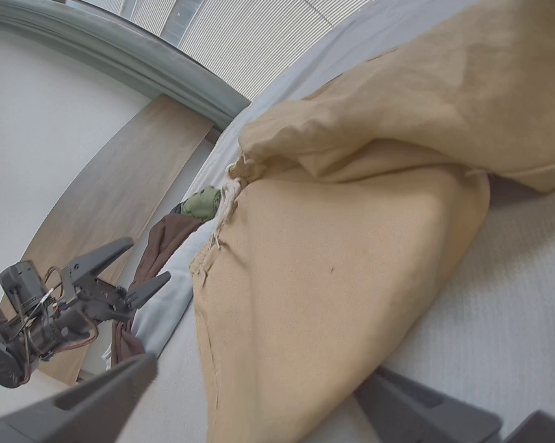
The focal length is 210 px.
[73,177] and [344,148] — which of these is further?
[73,177]

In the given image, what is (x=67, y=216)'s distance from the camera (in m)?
0.596

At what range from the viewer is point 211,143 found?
122.3 cm

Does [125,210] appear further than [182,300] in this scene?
Yes

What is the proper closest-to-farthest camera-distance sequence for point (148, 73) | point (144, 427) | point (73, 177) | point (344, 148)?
point (344, 148) → point (144, 427) → point (73, 177) → point (148, 73)

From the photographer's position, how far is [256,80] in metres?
1.083

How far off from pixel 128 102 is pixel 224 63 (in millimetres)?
590

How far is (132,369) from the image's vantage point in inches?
2.25

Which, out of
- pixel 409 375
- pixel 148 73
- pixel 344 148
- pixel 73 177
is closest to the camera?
pixel 409 375

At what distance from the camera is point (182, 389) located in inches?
6.13

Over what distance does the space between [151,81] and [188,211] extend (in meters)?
1.130

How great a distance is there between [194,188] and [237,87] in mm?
752

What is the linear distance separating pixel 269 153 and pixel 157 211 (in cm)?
88.6

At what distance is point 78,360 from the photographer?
0.440 metres

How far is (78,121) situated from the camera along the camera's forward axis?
74.1 cm

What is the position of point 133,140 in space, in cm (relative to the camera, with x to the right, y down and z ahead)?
(-70.9, -43.6, 89.2)

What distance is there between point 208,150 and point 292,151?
3.958 ft

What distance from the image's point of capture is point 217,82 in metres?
1.040

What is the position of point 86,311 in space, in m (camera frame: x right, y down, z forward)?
(-0.201, 0.091, 0.153)

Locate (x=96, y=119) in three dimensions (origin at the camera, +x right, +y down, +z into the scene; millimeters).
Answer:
(-912, -579, 811)

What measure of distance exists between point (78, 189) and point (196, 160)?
62.3 centimetres

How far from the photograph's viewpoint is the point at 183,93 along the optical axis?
1.048 m

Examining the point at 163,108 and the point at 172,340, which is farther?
the point at 163,108
